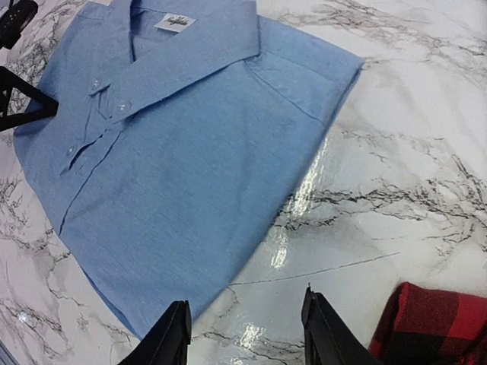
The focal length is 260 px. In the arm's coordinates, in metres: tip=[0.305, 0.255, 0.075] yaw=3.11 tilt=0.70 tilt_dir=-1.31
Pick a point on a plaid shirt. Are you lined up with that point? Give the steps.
Plaid shirt: at (430, 327)
Going straight down, the gripper lands at: (263, 283)
Error right in the image ≈ 0.103 m
Error up in the image ≈ -0.031 m
Image right, in the arm's axes = (cos(yaw), sin(yaw)) = (cos(3.11), sin(3.11)) = (-1.000, 0.032)
Image up, in the arm's axes = (-sin(yaw), cos(yaw)) = (-0.032, -1.000)
Move = error right * image right + error up * image up = 0.103 * (-1.000, 0.032) + (-0.031) * (-0.032, -1.000) = (-0.102, 0.034) m
New position = tip + move = (0.305, 0.255) + (-0.102, 0.034) = (0.203, 0.289) m
Distance to move = sqrt((-0.102)^2 + 0.034^2) = 0.108 m
Lined up (within 0.02 m)? 0.108 >= 0.02, so no
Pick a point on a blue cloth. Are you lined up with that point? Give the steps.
Blue cloth: at (176, 146)
Going straight down, the gripper lands at: (263, 283)
Error right in the image ≈ -0.056 m
Error up in the image ≈ 0.092 m
Image right, in the arm's axes = (cos(yaw), sin(yaw)) = (cos(3.11), sin(3.11)) = (-1.000, 0.032)
Image up, in the arm's axes = (-sin(yaw), cos(yaw)) = (-0.032, -1.000)
Move = error right * image right + error up * image up = -0.056 * (-1.000, 0.032) + 0.092 * (-0.032, -1.000) = (0.053, -0.094) m
New position = tip + move = (0.305, 0.255) + (0.053, -0.094) = (0.358, 0.161) m
Distance to move = sqrt(0.053^2 + (-0.094)^2) = 0.108 m
Lined up (within 0.02 m)? 0.108 >= 0.02, so no
